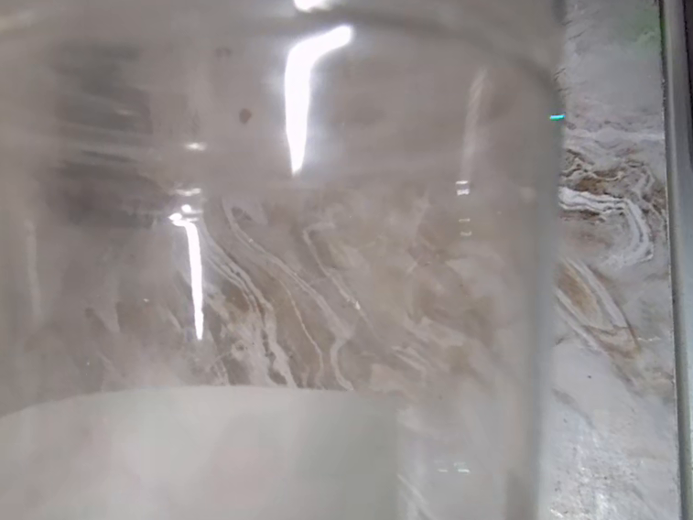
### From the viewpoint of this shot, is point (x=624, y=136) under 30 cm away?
no

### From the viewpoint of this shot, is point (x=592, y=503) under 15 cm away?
no

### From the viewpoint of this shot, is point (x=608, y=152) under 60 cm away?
yes

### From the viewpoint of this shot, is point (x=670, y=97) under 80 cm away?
yes

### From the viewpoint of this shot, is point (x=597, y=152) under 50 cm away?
yes

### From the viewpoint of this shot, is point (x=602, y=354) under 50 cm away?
yes

